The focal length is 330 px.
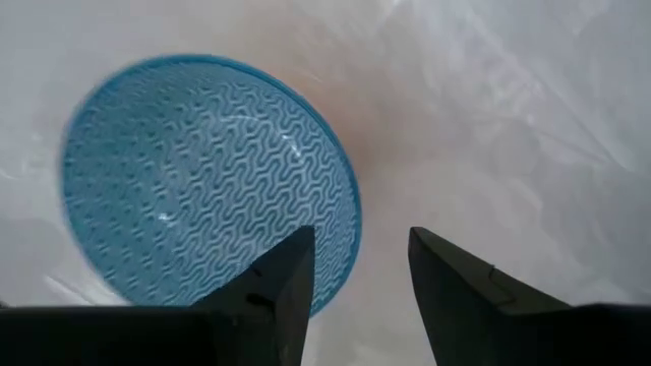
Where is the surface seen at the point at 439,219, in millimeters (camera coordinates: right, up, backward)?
(62, -19, -181)

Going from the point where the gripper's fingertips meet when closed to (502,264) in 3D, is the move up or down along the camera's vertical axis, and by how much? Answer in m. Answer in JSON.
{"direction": "down", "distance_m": 0.027}

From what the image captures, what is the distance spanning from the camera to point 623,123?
15.4cm

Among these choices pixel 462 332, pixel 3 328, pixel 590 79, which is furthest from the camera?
pixel 590 79

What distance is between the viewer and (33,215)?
217mm

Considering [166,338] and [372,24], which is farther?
[372,24]

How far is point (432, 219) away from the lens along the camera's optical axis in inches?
7.15

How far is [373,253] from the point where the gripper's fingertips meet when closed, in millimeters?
88

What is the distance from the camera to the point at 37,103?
19.1cm

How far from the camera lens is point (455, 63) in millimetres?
156

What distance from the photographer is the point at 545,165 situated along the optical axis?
165 mm

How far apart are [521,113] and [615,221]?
7.8 centimetres

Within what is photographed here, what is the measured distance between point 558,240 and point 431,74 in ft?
0.371

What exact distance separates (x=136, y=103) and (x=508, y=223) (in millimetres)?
185

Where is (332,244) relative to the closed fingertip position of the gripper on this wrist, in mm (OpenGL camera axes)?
(-8, -7, -28)

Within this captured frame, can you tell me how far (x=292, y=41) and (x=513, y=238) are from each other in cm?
15.7

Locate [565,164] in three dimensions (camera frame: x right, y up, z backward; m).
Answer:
(0.119, 0.010, -0.163)

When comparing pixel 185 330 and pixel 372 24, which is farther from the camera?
pixel 372 24

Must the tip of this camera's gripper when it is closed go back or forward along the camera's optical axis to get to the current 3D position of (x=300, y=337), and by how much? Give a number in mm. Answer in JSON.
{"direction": "back", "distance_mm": 28}

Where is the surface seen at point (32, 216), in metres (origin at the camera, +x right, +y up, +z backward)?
(-0.197, -0.021, -0.217)

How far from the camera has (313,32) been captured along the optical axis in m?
0.160

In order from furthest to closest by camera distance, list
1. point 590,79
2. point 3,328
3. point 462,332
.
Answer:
point 590,79
point 462,332
point 3,328

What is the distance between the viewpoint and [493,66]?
6.07 inches

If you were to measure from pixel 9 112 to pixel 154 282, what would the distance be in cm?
15.5

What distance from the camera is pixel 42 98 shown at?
0.190 meters

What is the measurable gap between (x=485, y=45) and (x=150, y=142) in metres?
0.154

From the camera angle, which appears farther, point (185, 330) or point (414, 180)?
point (414, 180)
